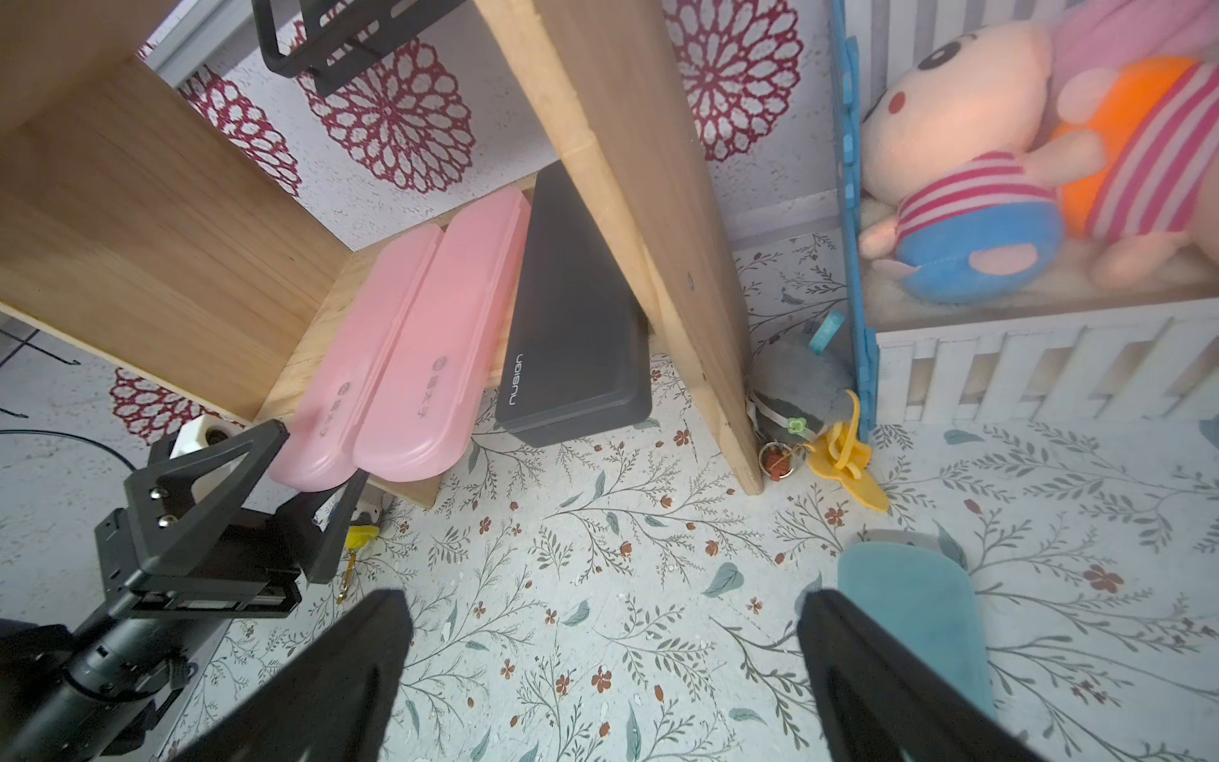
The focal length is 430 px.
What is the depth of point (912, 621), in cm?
27.3
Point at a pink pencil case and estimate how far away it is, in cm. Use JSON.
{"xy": [412, 440], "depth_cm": 22.3}
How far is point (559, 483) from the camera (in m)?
0.457
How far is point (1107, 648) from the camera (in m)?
0.233
